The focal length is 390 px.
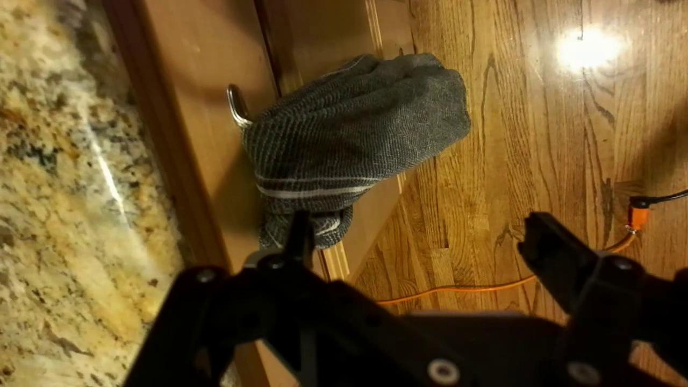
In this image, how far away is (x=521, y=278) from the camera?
1.070 m

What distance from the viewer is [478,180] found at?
1.013 meters

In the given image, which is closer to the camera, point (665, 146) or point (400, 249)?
point (665, 146)

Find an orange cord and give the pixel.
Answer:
(457,288)

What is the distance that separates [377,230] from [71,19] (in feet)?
1.392

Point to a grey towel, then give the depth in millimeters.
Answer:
(360,123), 323 millimeters

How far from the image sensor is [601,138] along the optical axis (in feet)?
2.931

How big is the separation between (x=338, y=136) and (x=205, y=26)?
0.371ft

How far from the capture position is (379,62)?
46.9 centimetres

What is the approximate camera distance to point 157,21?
20.4 centimetres

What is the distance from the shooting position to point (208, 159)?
0.232 metres

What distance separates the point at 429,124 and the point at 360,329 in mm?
380

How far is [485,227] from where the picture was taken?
105.0cm

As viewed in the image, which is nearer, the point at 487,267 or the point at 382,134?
the point at 382,134

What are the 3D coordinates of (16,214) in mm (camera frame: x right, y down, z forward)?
(-148, 9, 177)

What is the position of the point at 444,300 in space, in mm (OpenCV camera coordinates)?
(291, 314, 1168)

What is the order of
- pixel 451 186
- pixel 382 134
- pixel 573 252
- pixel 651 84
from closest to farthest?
1. pixel 573 252
2. pixel 382 134
3. pixel 651 84
4. pixel 451 186

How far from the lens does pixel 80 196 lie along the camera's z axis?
0.158 m

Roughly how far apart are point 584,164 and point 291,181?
0.893 meters
